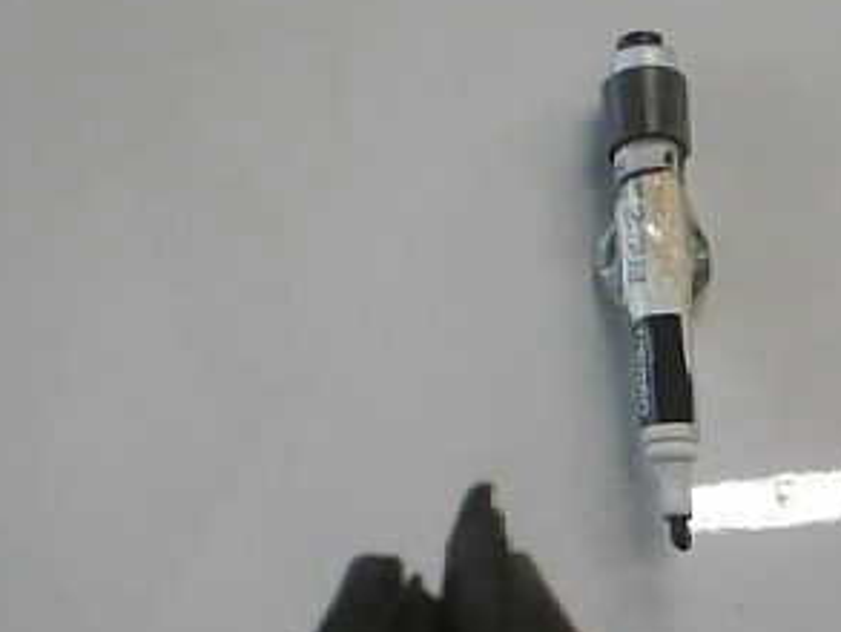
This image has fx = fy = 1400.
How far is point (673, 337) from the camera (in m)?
0.35
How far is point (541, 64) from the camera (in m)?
0.40
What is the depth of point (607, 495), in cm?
37.2
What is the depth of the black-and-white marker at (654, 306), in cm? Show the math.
True span: about 11.6 cm
Edge pixels: (654, 33), (654, 475)
Apparent span = 475 - 33 = 442 px
Depth = focal length * true span / apparent span = 1400 * 11.6 / 442 = 36.7 cm
